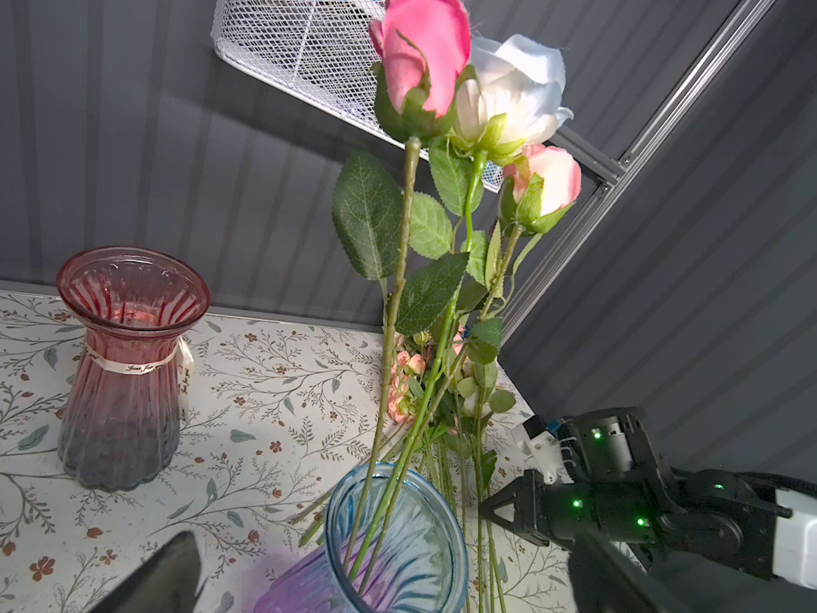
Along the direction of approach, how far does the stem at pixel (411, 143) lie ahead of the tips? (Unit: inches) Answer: 5.7 inches from the fingertips.
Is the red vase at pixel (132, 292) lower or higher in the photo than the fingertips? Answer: In the photo, the red vase at pixel (132, 292) appears higher than the fingertips.
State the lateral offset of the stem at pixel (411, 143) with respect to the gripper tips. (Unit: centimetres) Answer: 1.6 centimetres to the right, roughly.
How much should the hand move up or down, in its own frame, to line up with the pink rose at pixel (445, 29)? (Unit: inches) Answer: You'd move 5.1 inches up.
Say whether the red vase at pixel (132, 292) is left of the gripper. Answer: yes
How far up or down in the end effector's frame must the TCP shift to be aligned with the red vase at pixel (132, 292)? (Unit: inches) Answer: Go 1.0 inches down.
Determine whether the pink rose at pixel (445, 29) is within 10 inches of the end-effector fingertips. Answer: yes
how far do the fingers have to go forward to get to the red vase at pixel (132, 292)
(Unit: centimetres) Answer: It's 24.7 centimetres.
